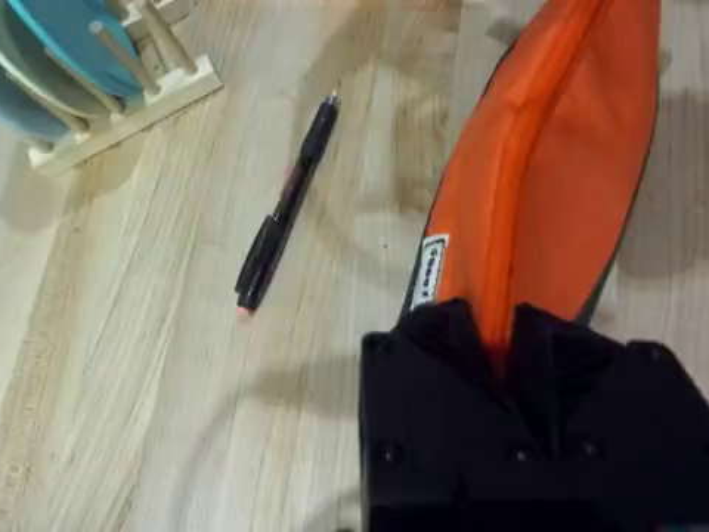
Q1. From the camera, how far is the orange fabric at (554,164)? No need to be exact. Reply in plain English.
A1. The distance from the camera to the orange fabric at (554,164) is 21 cm.

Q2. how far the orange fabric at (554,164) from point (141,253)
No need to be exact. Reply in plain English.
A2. The vector from the orange fabric at (554,164) to point (141,253) has a length of 23 cm.

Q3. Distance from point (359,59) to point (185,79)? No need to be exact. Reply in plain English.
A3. As the crow flies, point (185,79) to point (359,59) is 11 cm.

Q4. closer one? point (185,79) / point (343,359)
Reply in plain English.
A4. In the depth comparison of point (185,79) and point (343,359), the closer one is point (343,359).

